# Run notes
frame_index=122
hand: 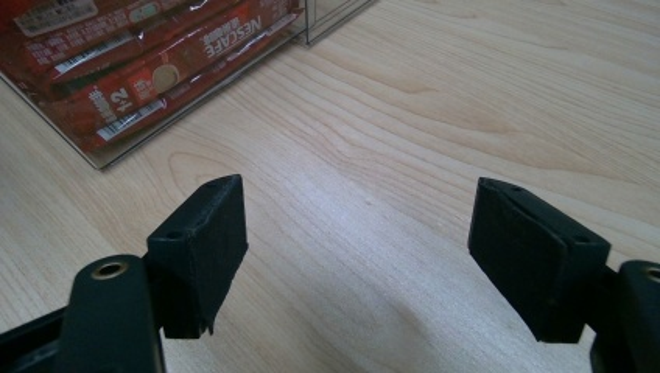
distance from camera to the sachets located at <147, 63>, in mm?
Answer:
150
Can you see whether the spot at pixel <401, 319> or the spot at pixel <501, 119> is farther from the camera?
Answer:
spot at pixel <501, 119>
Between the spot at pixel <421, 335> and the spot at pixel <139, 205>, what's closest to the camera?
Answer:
spot at pixel <421, 335>
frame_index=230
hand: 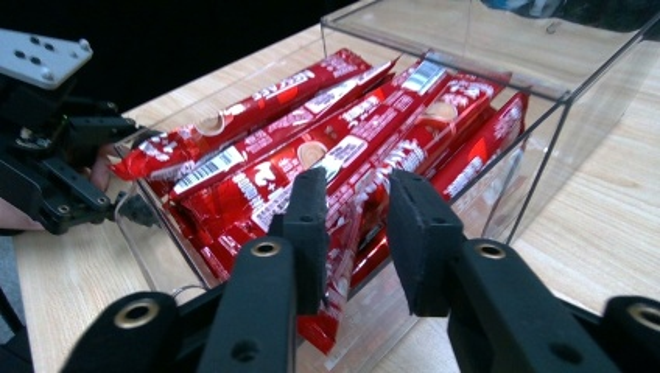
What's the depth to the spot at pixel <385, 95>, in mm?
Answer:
166
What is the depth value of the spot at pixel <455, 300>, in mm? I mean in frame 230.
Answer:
72
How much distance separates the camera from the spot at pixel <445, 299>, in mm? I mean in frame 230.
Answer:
76
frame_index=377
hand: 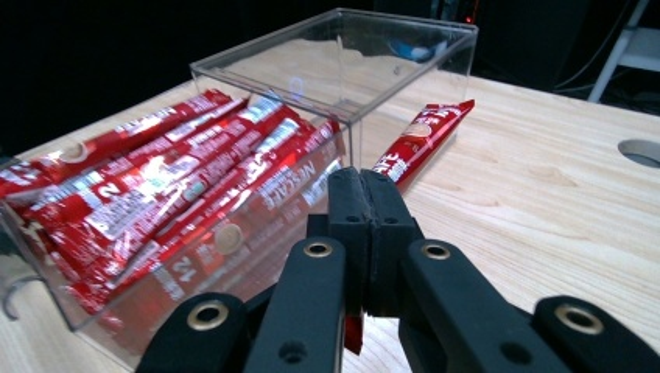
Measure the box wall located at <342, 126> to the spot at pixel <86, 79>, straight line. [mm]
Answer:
1078
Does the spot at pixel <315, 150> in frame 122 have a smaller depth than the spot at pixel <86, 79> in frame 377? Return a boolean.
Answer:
true
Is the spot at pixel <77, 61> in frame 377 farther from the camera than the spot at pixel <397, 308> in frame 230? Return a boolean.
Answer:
true
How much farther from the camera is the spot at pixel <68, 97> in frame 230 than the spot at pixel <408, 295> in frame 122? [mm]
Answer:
128
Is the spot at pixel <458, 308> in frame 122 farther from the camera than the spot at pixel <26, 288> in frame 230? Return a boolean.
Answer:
false
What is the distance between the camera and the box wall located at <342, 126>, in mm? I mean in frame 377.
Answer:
189
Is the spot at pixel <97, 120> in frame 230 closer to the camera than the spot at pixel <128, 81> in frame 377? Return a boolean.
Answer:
true
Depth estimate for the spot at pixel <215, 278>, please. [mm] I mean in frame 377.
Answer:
160
